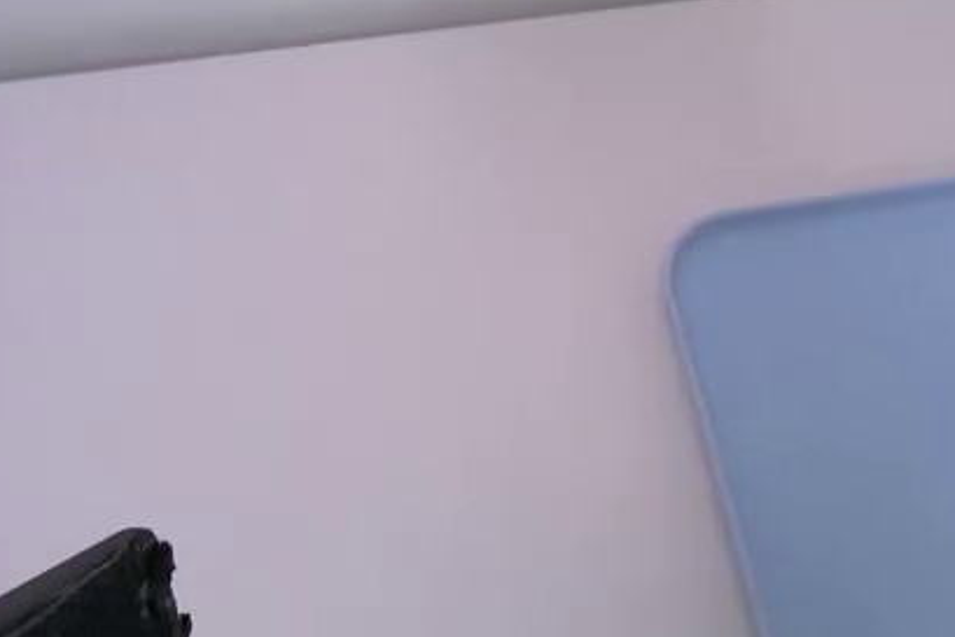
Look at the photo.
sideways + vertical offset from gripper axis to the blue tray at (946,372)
Right 13.8 centimetres, down 14.1 centimetres.
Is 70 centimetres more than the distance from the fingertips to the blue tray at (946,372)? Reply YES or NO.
YES.
